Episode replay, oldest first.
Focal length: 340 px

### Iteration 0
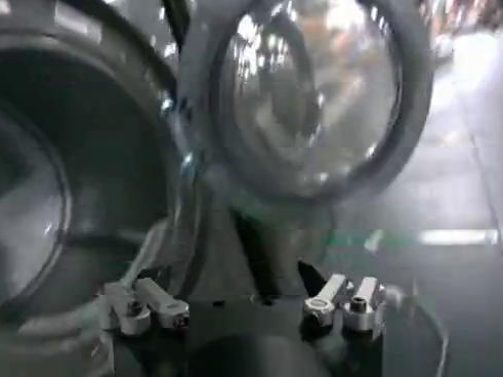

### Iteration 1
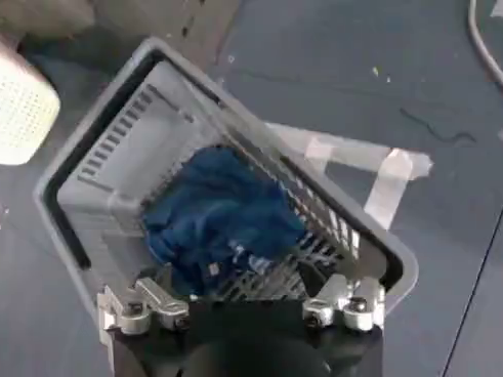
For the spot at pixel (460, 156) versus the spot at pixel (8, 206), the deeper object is the spot at pixel (8, 206).
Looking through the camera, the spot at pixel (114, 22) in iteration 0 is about 20.9 inches away.
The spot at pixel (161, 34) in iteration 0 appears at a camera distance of 24.8 inches.
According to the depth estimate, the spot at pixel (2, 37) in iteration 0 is 16.1 inches from the camera.
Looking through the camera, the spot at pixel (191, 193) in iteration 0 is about 25.9 inches away.
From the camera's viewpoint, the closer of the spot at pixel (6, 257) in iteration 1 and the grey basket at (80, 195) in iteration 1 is the grey basket at (80, 195) in iteration 1.
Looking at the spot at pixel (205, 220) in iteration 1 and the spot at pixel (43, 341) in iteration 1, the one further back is the spot at pixel (43, 341) in iteration 1.
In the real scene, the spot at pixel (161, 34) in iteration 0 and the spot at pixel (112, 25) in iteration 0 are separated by 4.7 inches, point to point.
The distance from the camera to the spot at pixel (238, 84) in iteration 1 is 26.2 inches.
